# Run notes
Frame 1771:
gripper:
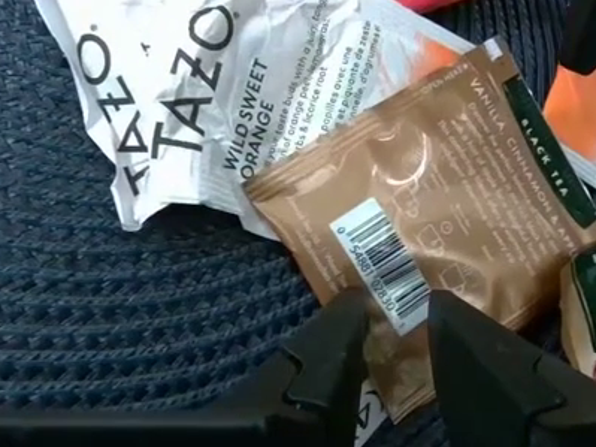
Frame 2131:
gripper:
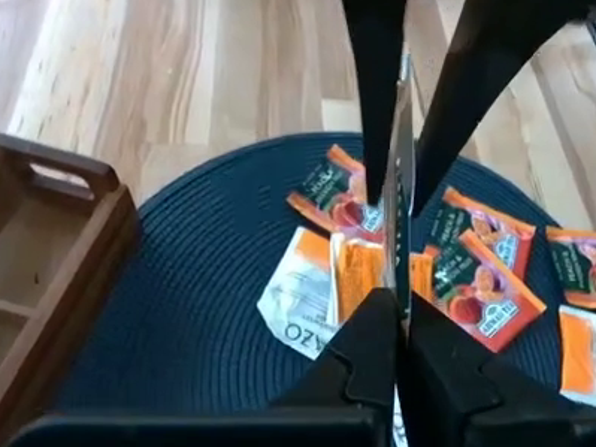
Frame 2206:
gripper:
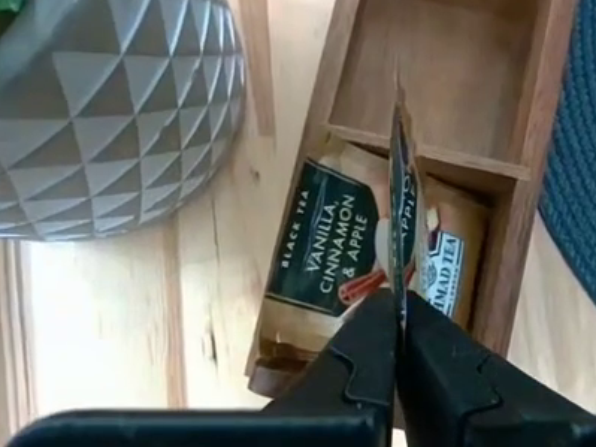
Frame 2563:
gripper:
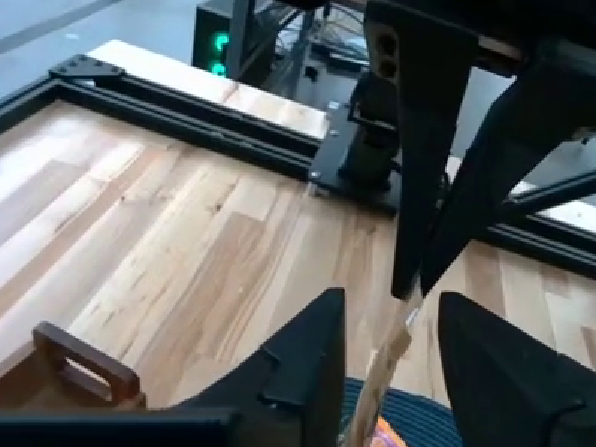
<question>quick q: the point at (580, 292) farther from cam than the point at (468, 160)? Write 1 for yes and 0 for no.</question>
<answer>1</answer>
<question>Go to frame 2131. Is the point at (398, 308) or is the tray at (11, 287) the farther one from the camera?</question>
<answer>The tray at (11, 287)</answer>
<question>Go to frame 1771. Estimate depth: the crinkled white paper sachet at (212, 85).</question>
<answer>About 92 mm</answer>
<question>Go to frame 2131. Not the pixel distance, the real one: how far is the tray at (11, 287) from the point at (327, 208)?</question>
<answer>About 197 mm</answer>
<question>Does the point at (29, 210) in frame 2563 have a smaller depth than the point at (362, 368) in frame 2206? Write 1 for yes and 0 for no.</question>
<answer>0</answer>
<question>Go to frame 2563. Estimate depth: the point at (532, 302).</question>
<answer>About 487 mm</answer>
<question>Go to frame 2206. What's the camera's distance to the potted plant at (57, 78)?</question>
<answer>About 98 mm</answer>
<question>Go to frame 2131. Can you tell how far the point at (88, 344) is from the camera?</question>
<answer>About 289 mm</answer>
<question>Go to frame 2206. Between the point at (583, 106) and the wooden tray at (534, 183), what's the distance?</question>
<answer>About 73 mm</answer>
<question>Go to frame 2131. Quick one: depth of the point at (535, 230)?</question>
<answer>About 360 mm</answer>
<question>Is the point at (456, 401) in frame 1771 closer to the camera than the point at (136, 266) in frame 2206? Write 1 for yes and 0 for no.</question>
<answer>1</answer>
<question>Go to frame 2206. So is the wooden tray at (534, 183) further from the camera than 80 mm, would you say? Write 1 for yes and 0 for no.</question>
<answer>1</answer>
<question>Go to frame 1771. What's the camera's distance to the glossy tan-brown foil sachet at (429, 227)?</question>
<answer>About 96 mm</answer>
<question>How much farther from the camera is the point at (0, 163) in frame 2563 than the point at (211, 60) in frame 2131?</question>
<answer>78 mm</answer>
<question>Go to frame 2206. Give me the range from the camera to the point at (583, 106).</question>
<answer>About 195 mm</answer>
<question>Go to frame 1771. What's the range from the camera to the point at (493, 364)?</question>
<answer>About 68 mm</answer>
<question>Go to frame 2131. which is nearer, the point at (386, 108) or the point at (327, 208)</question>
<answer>The point at (386, 108)</answer>
